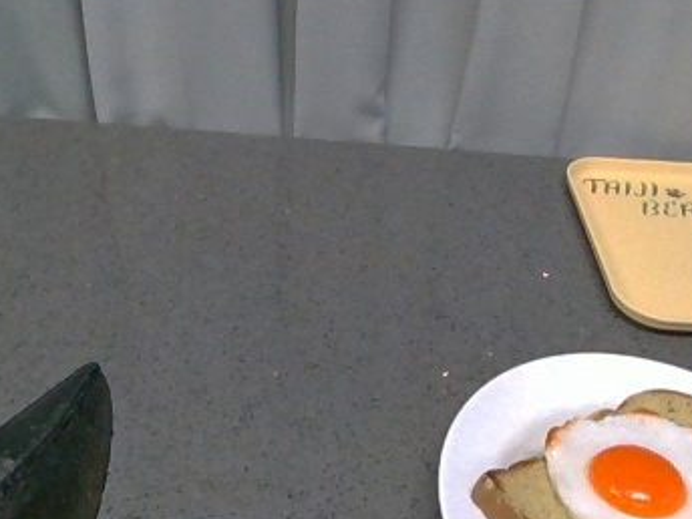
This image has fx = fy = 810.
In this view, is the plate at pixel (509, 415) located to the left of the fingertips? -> No
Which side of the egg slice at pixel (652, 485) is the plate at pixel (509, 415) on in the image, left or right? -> Left
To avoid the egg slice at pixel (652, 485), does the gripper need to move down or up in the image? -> Up
